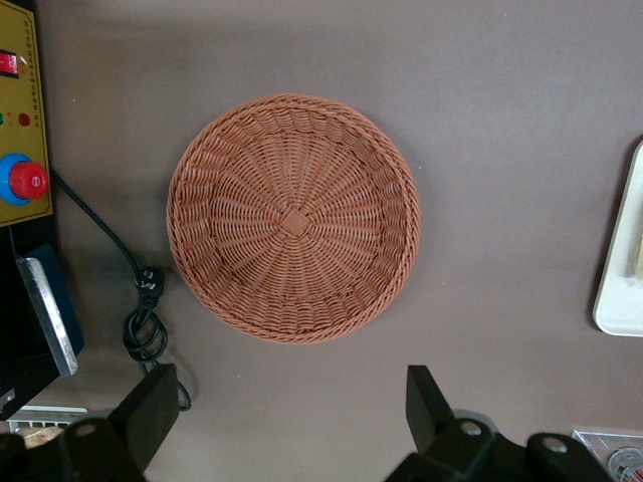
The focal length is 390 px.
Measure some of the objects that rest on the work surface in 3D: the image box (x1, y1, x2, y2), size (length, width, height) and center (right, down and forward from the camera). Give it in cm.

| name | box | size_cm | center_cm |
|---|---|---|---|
| round wicker basket | [167, 94, 420, 343] | [28.5, 28.4, 5.7] | [-3.3, -2.0, 47.8] |

